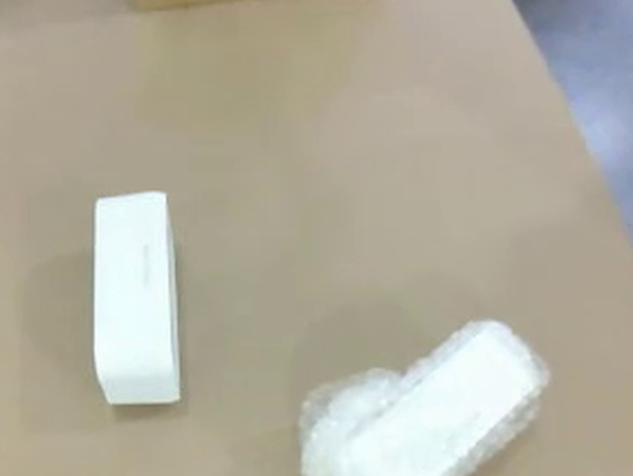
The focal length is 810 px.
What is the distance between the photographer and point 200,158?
64.9cm

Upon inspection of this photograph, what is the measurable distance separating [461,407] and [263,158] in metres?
0.282

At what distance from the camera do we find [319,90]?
2.292 ft

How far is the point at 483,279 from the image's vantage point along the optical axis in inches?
23.68

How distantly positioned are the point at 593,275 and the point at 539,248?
47mm

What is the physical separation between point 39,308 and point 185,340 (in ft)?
0.362

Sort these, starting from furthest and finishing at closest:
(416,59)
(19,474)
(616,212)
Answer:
(416,59)
(616,212)
(19,474)

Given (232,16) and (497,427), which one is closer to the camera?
(497,427)

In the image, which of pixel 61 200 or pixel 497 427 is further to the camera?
pixel 61 200

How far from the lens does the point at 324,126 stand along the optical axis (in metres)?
0.676

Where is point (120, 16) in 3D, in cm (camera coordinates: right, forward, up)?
(-18.0, 74.0, 21.1)

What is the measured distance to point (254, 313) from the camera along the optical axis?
1.880 feet

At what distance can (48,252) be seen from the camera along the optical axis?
23.28 inches

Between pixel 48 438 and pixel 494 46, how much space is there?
0.523 metres

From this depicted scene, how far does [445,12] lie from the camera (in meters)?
0.770

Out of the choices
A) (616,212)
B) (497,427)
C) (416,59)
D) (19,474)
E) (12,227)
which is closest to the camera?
(497,427)

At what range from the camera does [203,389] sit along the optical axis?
538mm

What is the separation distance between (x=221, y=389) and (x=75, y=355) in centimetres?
10.5

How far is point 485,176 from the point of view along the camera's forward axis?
657 mm

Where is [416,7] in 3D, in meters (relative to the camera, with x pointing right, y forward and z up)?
(0.099, 0.771, 0.222)

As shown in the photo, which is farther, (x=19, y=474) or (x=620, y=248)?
(x=620, y=248)

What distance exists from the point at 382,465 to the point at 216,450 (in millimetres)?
131

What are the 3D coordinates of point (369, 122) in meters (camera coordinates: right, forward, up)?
(0.045, 0.680, 0.096)
